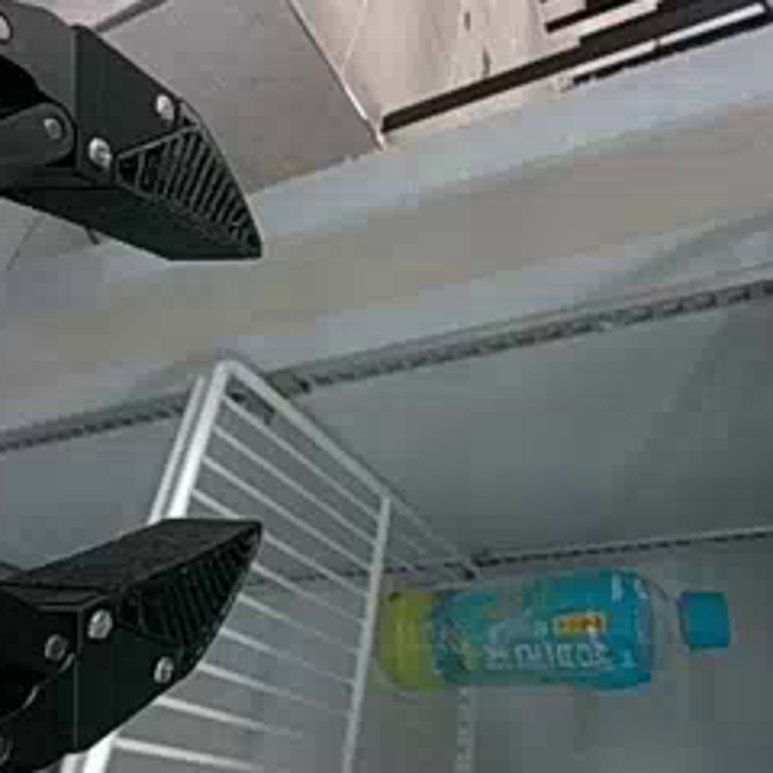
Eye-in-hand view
Which way, left or right in the camera's view, would the cap at 703,610 move if kicked on the side turned toward the blue-capped bottle at 581,629?

right

Which is horizontally closer to the right edge of the image, the cap at 703,610 or the blue-capped bottle at 581,629?

the cap

